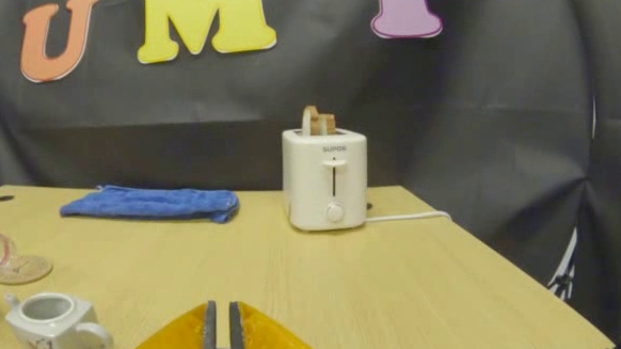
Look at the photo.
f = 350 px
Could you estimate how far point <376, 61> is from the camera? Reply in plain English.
I'd estimate 26.9 in.
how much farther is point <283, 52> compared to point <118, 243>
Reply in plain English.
By about 9.6 in.
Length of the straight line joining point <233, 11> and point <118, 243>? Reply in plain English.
24.3 in or so.
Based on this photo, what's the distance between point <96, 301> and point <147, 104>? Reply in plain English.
Around 23.3 in, point to point.
